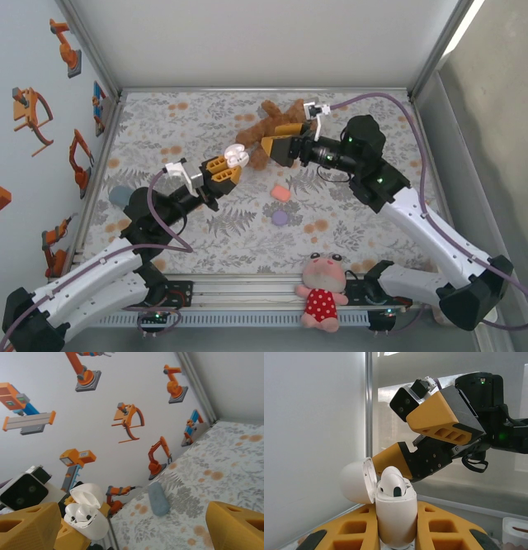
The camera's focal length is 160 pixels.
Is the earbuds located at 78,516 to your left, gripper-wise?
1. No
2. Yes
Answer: 2
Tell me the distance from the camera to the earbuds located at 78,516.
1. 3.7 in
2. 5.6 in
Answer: 2
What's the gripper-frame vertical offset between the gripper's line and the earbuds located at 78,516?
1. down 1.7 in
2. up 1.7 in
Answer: 1
